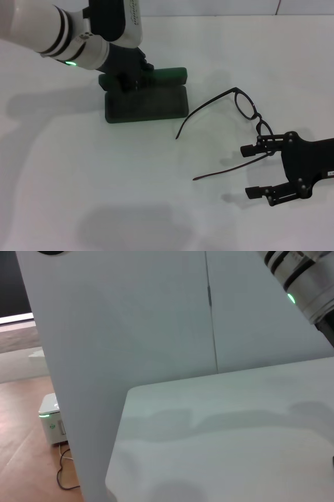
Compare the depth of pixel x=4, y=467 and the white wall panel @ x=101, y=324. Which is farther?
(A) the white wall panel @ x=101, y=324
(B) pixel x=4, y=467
B
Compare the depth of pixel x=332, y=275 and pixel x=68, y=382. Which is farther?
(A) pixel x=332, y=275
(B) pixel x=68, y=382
B
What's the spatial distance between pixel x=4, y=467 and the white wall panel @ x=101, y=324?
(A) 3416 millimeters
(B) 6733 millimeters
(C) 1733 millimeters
C
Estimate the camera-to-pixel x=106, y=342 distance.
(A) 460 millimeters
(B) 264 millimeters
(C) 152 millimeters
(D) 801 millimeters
D
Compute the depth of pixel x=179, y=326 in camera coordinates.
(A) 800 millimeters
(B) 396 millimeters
A
